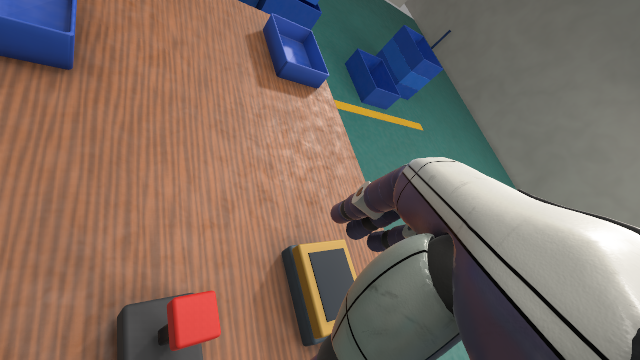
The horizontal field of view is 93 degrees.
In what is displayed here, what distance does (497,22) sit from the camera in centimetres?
491.6

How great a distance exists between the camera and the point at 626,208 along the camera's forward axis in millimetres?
3692

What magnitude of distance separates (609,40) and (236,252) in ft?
17.69

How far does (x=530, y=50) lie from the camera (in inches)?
178.81

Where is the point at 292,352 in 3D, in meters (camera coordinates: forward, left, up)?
(0.651, 0.059, -0.371)

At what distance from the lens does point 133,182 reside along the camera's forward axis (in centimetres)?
63.3

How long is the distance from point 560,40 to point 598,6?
1.647 ft

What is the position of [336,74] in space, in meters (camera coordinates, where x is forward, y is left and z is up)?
(3.063, -0.167, 1.068)

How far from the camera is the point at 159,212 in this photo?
2.079 feet

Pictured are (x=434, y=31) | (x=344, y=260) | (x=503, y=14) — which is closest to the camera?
(x=344, y=260)

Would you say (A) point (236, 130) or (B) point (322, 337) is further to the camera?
(A) point (236, 130)

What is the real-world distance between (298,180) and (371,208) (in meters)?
0.76

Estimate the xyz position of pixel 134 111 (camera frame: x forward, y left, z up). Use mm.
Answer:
(713, 437, 162)

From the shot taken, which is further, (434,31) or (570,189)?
(434,31)

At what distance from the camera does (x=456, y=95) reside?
5.23 metres

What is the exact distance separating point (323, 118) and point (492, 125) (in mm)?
4726

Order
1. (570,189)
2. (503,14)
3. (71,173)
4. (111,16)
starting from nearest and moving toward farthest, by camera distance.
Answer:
(71,173), (111,16), (570,189), (503,14)

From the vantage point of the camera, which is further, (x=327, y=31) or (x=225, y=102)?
(x=327, y=31)

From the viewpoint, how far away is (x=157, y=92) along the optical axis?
777mm

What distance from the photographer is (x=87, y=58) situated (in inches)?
27.96

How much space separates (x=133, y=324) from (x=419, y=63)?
3442mm

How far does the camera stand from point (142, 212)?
2.015 ft

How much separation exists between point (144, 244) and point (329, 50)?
3.08 meters
